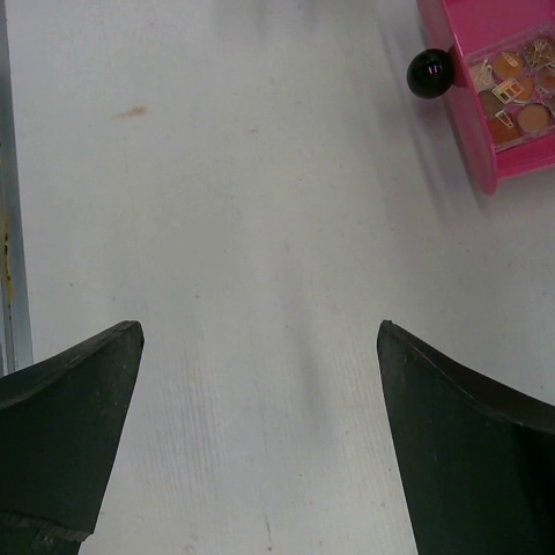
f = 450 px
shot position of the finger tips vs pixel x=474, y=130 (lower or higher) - lower
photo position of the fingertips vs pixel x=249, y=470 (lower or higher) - higher
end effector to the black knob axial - 20.5cm
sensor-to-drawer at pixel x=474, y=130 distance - 28.4cm
